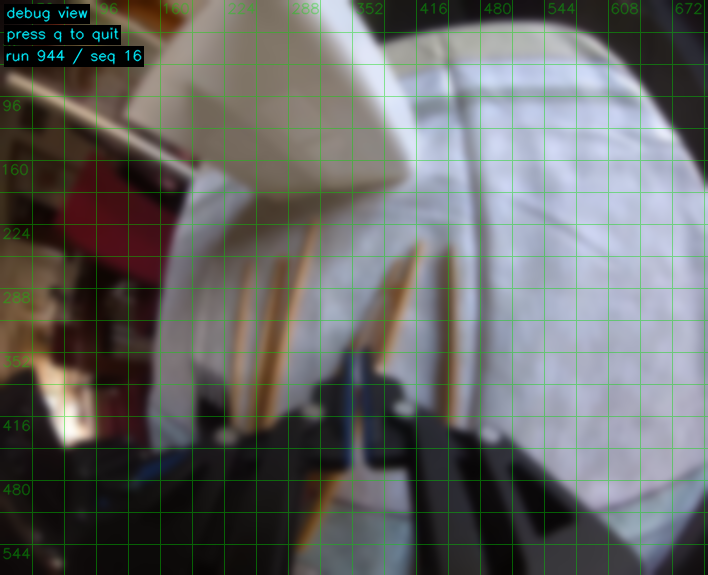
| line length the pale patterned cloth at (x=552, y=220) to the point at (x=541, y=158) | 5 centimetres |
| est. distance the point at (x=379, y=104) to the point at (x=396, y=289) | 10 centimetres |
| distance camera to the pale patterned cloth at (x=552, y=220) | 12 centimetres |
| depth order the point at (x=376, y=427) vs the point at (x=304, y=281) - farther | The point at (x=304, y=281) |
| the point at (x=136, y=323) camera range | 102 centimetres |
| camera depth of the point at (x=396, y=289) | 15 centimetres |
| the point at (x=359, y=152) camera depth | 15 centimetres |
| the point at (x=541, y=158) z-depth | 13 centimetres |
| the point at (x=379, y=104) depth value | 11 centimetres |
